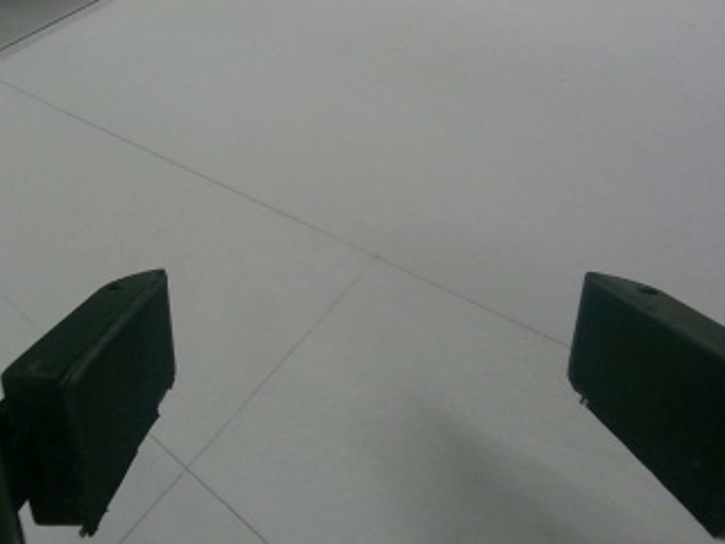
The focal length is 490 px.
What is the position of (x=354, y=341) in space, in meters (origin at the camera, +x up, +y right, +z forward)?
(-0.022, -0.003, 0.159)

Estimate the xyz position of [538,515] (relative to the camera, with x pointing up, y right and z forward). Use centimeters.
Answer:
(-6.0, 4.3, 12.3)

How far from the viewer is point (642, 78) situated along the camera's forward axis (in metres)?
0.240

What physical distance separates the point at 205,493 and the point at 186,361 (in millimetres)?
44

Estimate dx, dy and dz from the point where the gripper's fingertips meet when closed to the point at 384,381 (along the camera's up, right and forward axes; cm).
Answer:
(-2.7, 0.6, 3.7)

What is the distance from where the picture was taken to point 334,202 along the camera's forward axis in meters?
0.202

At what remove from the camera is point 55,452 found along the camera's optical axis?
6.1 cm

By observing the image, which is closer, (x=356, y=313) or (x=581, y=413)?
(x=581, y=413)

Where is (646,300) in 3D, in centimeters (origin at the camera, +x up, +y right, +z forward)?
(-0.5, 4.6, 8.4)

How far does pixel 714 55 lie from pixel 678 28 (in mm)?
30

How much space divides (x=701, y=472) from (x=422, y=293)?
10.3 centimetres

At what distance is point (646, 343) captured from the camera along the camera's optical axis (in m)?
0.080

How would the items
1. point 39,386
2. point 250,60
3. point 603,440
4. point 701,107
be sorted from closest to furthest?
point 39,386 → point 603,440 → point 701,107 → point 250,60

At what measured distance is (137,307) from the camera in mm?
78

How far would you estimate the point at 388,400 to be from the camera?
0.146 meters

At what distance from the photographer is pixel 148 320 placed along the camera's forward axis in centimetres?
8.2

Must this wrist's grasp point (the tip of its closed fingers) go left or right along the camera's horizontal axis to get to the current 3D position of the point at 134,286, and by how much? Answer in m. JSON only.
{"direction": "left", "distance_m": 0.040}

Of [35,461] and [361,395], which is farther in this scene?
[361,395]

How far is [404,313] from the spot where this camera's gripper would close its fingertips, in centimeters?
5.4

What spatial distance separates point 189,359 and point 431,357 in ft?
0.259

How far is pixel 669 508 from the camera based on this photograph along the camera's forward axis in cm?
12.3

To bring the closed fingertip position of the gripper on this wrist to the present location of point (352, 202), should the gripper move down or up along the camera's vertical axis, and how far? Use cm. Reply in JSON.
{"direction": "up", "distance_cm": 3.4}

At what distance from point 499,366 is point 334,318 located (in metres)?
0.054

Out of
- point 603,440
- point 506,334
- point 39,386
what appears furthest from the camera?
point 506,334

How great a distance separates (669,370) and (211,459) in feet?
0.376

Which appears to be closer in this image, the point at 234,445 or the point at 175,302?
the point at 234,445

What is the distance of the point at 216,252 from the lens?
19.0cm
